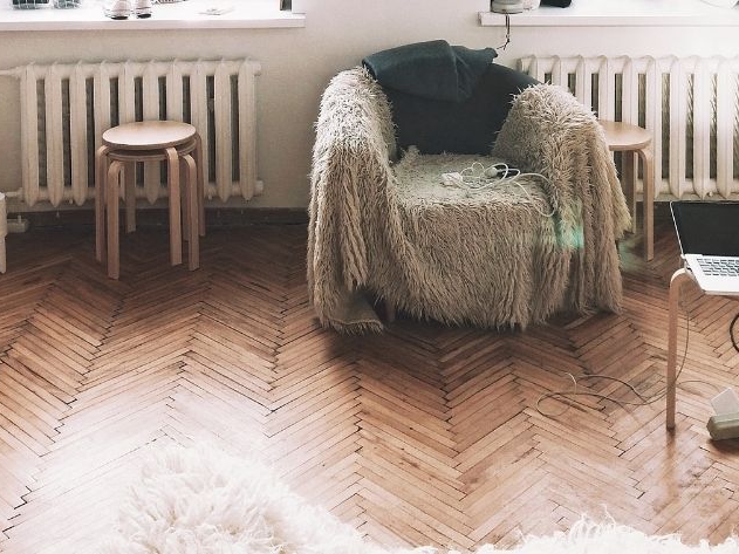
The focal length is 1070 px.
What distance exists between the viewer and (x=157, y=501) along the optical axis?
225cm

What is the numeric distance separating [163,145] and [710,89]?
2.19 metres

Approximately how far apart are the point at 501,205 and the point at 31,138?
1.96 meters

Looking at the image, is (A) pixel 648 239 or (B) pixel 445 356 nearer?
(B) pixel 445 356

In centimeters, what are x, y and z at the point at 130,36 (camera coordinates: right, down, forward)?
(-95, -96, 425)

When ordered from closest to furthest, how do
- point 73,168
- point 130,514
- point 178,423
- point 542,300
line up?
point 130,514
point 178,423
point 542,300
point 73,168

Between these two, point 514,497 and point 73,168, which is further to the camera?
point 73,168

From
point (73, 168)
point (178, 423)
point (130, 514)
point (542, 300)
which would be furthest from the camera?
point (73, 168)

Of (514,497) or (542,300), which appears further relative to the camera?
(542,300)

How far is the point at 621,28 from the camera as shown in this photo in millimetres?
4313

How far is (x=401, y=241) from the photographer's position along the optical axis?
11.1 ft

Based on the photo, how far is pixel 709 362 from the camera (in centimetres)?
333

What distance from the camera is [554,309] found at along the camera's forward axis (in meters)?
3.57

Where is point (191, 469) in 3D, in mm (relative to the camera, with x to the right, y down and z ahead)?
(-393, 424, 2354)

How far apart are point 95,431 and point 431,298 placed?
115cm

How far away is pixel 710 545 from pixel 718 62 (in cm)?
246

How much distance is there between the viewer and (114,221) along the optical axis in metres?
3.87

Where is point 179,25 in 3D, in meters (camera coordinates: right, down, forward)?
(-0.75, -0.99, 4.21)

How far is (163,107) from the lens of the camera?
4.34m

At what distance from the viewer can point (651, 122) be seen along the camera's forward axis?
4338 mm

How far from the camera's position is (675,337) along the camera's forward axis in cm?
285

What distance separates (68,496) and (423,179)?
1.63 metres

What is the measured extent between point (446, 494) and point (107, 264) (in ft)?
6.42
